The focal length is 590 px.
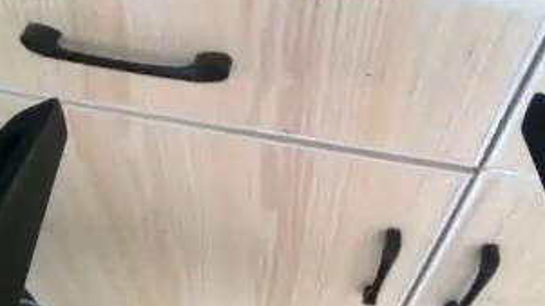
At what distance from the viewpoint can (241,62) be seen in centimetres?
34.4

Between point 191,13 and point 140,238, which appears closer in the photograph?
point 191,13

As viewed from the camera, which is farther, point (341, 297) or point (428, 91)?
point (341, 297)

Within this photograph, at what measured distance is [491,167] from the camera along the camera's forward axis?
39.2 cm

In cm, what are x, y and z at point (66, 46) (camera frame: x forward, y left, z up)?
(35.6, 12.7, 6.5)

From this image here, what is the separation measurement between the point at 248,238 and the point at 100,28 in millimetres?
268

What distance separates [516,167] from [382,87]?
4.52 inches

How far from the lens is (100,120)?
0.421 metres

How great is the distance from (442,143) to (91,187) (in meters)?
0.301

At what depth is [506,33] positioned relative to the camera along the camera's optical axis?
0.297 meters

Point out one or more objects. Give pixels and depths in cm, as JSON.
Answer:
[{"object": "drawer handle", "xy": [125, 58], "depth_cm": 35.6}]

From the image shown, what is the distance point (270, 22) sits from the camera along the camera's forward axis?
314 mm

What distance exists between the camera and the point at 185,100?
383 millimetres

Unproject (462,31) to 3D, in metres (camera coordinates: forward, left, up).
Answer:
(0.300, -0.095, 0.061)

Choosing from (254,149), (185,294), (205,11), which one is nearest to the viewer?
(205,11)

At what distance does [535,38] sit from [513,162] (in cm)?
11.1

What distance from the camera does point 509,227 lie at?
453 millimetres

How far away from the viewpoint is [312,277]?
0.603 metres
